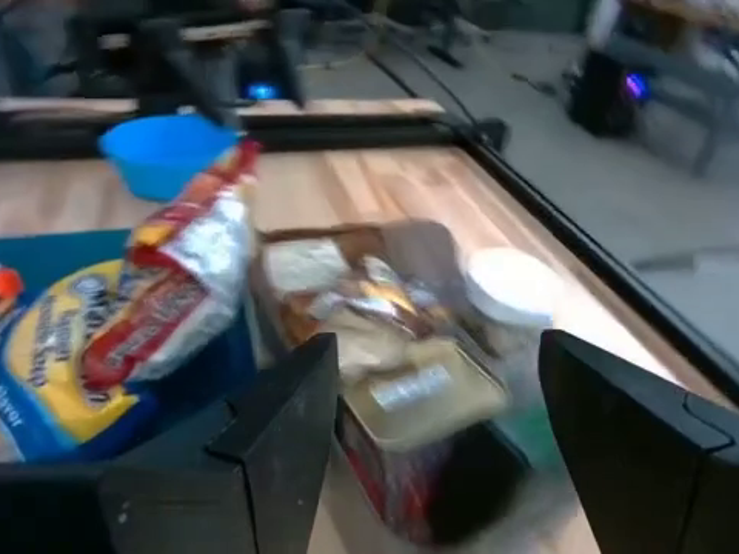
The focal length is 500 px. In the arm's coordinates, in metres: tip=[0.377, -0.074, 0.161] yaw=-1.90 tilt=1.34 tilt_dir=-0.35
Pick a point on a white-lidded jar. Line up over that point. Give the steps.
White-lidded jar: pixel (513, 285)
Going straight down, the gripper lands: below the image
Offset right in the image ≈ 0.047 m
Offset up in the image ≈ 0.117 m
Image right, in the arm's axes = (cos(yaw), sin(yaw)) = (cos(-1.90), sin(-1.90)) = (-0.323, -0.946)
Image up, in the arm's axes = (-sin(yaw), cos(yaw)) = (0.946, -0.323)
Move = offset right × image right + offset up × image up = 0.047 × (-0.323, -0.946) + 0.117 × (0.946, -0.323) = (0.096, -0.082) m
Goal = tip + move = (0.377, -0.074) + (0.096, -0.082) = (0.473, -0.156) m
Length of the move = √(0.096² + (-0.082)²) = 0.126 m
Lined up before moving (within 0.02 m)? 0.126 ≥ 0.02, so no
